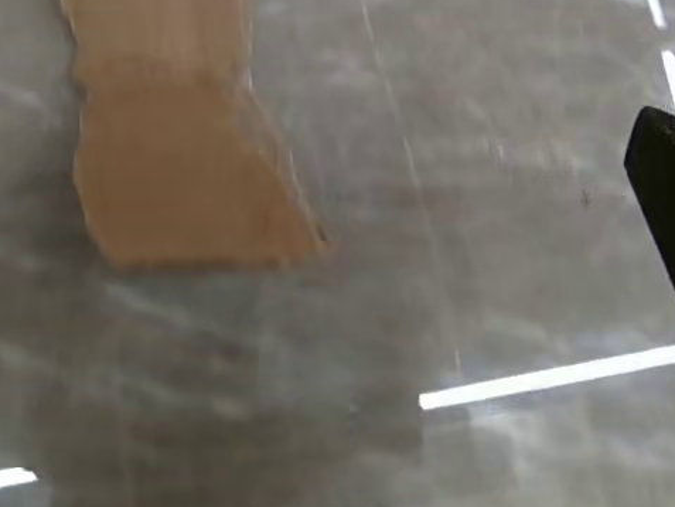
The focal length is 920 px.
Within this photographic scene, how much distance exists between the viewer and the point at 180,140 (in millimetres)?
204

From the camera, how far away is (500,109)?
22.5cm

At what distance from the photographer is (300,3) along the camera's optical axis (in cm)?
22.0

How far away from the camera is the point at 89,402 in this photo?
7.72 inches

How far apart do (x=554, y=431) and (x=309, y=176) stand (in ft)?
0.254

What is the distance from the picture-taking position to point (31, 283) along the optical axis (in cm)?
19.8

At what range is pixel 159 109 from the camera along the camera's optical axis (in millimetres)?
205

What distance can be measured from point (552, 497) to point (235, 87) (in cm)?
11.4

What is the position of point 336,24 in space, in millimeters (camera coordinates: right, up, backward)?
(-1, 55, -221)

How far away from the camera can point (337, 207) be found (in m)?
0.214

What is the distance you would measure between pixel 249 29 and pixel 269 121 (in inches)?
0.92

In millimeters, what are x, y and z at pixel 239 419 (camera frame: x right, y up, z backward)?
(-22, -35, -202)

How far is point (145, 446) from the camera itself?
0.197 m

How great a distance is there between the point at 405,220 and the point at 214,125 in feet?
0.160

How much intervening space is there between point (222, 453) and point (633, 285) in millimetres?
101

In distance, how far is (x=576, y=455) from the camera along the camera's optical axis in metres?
0.215

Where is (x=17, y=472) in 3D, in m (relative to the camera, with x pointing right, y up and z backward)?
(-0.067, -0.046, -0.191)

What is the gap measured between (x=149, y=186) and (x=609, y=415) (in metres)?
0.113
